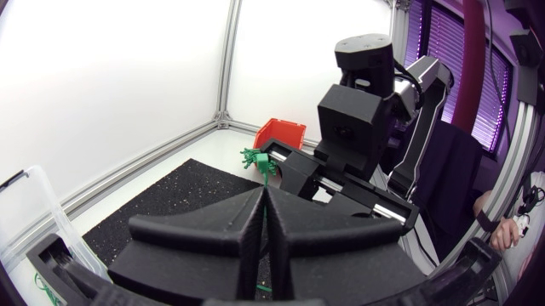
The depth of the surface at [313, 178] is 154 mm.
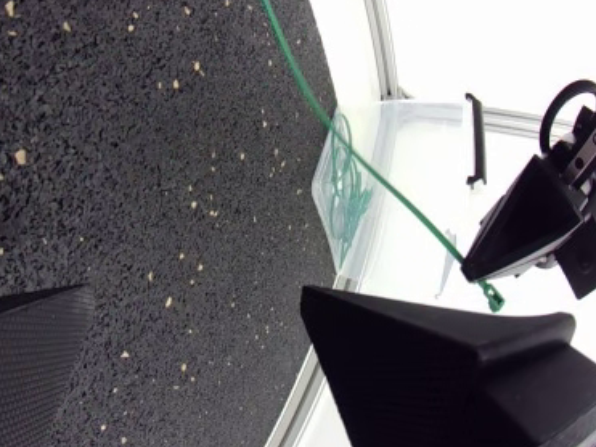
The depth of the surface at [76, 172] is 128 mm.
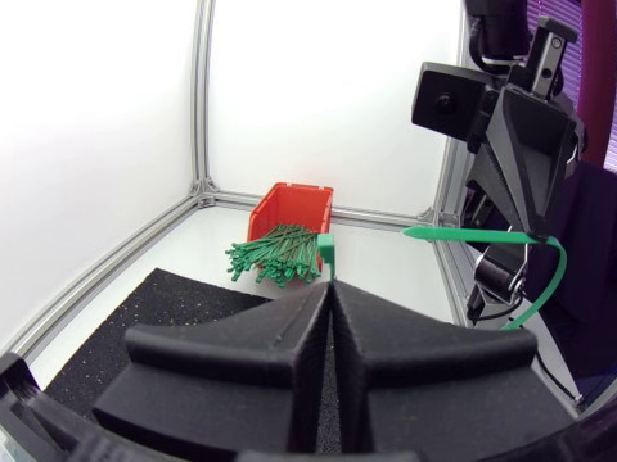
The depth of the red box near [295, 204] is 714 mm.
